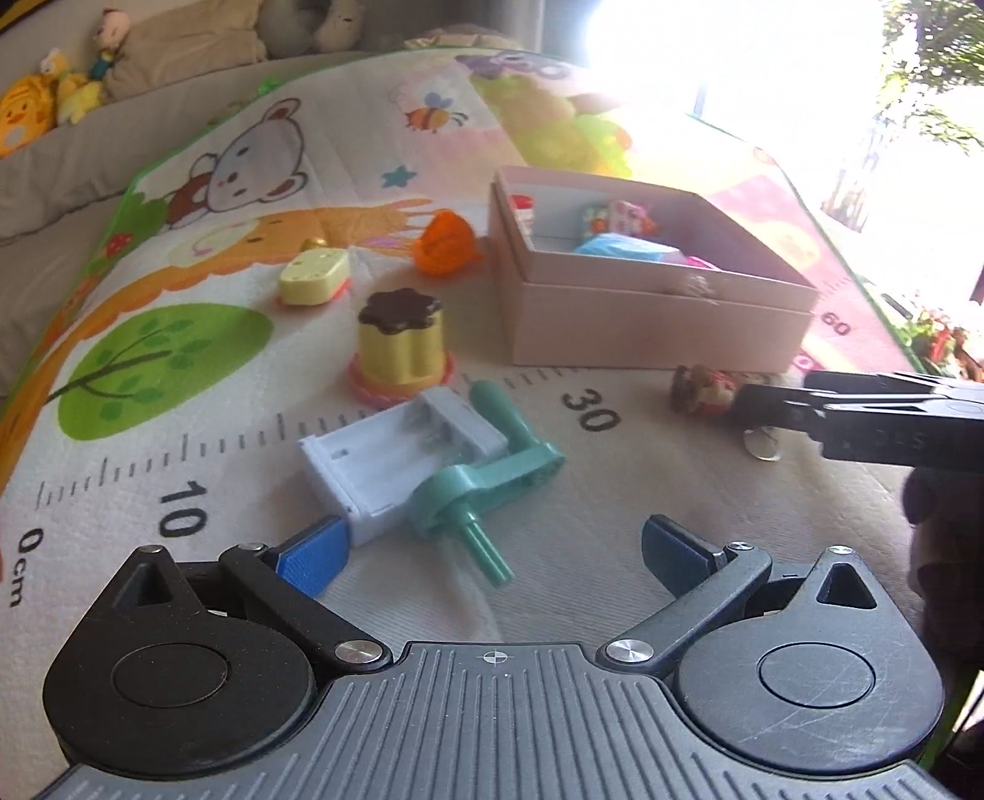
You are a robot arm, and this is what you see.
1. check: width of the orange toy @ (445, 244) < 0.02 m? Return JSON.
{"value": false}
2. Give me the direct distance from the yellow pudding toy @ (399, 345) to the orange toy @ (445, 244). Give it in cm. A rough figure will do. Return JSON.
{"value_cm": 15}
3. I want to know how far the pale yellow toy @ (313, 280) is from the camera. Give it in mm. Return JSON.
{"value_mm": 264}
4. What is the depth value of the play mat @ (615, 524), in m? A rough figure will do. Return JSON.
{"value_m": 0.18}
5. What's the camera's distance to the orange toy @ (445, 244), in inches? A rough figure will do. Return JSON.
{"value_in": 13}
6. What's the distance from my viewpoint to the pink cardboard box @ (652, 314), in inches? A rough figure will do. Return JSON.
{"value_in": 9}
